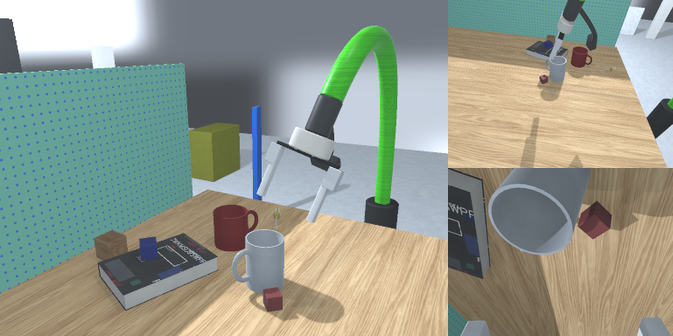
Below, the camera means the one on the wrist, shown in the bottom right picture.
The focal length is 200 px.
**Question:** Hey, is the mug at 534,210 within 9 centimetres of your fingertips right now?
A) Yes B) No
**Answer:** B

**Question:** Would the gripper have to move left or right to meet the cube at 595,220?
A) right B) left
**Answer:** A

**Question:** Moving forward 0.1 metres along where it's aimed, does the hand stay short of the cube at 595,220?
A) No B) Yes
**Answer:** B

